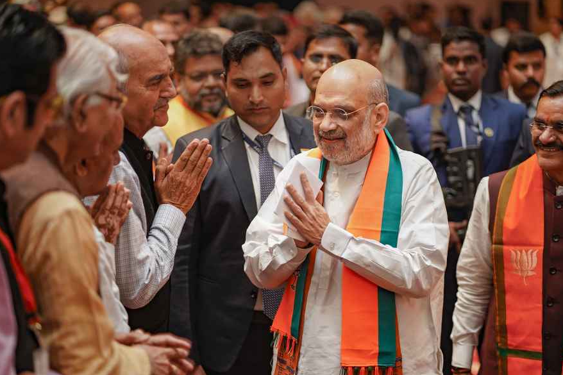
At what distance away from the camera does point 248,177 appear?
3.64 metres

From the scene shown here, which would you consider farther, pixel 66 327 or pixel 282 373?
pixel 282 373

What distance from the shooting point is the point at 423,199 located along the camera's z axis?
3.05 metres

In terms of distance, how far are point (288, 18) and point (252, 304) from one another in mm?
9364

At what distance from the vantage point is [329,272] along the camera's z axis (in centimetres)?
304

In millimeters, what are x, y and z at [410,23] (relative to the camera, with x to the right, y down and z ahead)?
(2284, -2901, 14046)

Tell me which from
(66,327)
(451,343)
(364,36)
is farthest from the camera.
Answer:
(364,36)

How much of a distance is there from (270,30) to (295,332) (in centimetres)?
579

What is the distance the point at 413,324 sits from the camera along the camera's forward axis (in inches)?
118

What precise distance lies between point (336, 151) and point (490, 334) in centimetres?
113

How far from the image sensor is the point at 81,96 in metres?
2.04

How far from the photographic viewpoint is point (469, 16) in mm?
14788

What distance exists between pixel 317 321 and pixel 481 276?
0.95m

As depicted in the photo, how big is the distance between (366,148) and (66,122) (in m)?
1.45

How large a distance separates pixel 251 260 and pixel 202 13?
9001 millimetres

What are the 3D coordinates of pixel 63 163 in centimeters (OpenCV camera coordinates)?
(-58, -6, 210)

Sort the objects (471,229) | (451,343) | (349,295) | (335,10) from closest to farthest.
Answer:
1. (349,295)
2. (471,229)
3. (451,343)
4. (335,10)

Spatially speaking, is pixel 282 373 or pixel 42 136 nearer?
pixel 42 136

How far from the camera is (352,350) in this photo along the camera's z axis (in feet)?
9.61

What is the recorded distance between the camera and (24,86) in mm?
1850

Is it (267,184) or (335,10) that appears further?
(335,10)

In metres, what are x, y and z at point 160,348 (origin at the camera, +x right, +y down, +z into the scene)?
(-0.34, 0.46, 2.27)

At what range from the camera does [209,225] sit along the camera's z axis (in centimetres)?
360
